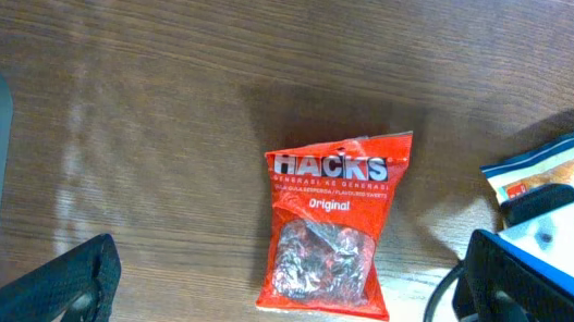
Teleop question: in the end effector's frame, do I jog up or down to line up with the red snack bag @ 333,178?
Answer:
down
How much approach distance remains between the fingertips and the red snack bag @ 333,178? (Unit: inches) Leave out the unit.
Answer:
6.2
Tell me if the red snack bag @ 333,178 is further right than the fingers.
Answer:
Yes.
